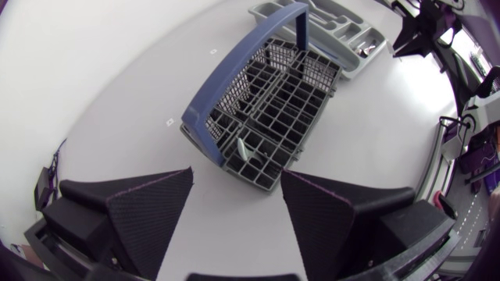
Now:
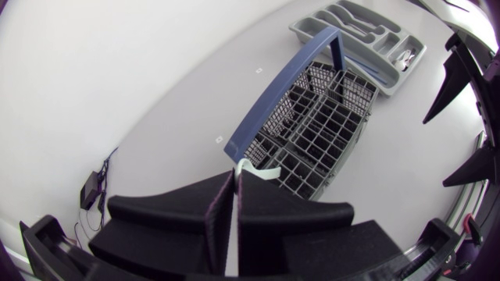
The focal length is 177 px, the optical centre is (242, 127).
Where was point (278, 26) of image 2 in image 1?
[236, 9]
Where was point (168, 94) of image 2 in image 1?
[117, 77]
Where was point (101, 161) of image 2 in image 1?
[51, 154]
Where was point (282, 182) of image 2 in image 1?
[246, 161]
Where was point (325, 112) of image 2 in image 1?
[287, 89]
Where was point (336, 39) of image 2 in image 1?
[303, 14]
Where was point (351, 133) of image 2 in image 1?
[316, 108]
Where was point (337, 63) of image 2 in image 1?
[301, 41]
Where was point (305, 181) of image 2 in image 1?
[270, 158]
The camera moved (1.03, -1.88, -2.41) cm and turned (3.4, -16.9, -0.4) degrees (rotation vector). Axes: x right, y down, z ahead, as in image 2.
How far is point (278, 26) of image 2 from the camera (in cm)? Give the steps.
Match in image 1: (236, 9)
Lens distortion: too large to triangulate
Estimated depth ≈ 59.0 cm
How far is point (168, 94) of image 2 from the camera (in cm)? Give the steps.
Match in image 1: (117, 77)
Lens distortion: too large to triangulate
Estimated depth ≈ 68.1 cm
